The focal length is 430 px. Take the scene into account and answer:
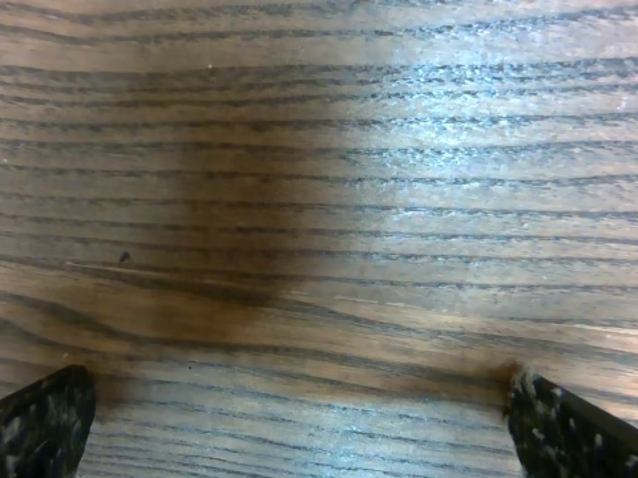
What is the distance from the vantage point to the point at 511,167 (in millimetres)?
85

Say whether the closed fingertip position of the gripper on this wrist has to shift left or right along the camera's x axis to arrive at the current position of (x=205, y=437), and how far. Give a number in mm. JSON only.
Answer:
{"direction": "left", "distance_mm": 21}

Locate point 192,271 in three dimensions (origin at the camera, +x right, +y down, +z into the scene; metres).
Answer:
(-0.026, 0.007, 0.087)

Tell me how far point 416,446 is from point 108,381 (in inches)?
2.73

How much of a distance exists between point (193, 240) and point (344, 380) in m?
0.043

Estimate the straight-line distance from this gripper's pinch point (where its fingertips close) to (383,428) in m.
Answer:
0.020

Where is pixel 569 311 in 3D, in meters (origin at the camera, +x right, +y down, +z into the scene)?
(0.052, 0.015, 0.091)

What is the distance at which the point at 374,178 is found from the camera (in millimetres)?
84

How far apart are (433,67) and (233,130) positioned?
3.9 centimetres

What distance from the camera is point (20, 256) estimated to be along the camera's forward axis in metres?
0.086

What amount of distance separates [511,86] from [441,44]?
15 millimetres

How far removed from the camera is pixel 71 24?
3.06 inches

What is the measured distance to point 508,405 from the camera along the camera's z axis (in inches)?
3.74

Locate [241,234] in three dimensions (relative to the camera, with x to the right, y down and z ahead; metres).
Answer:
(-0.016, -0.001, 0.086)

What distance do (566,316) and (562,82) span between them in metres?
0.047

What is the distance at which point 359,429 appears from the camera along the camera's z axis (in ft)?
0.312

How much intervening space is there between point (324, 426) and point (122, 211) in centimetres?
6.3

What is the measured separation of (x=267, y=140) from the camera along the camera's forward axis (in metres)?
0.083

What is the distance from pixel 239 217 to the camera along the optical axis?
0.280ft

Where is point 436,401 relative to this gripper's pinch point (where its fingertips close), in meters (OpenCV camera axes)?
(0.029, 0.001, -0.001)

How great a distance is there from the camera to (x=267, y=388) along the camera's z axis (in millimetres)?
93
